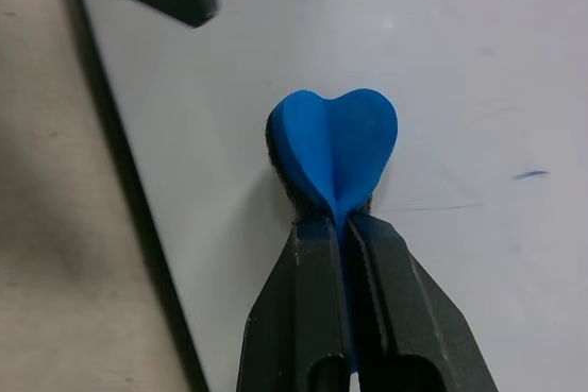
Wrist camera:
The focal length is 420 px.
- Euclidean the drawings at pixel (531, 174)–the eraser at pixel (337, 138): 5 cm
